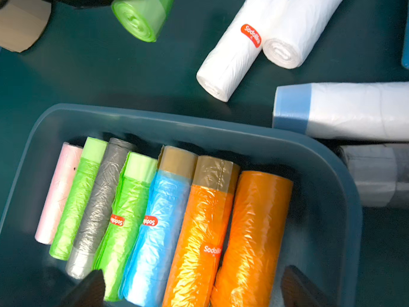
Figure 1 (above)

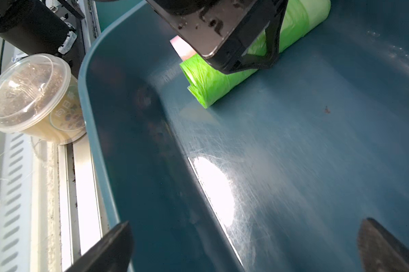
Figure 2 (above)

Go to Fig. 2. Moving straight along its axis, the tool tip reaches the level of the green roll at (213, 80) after 133 mm.
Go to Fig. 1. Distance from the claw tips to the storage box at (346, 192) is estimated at 111 mm.
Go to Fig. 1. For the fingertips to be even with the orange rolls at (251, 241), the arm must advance 67 mm.
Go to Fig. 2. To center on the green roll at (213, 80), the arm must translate left.
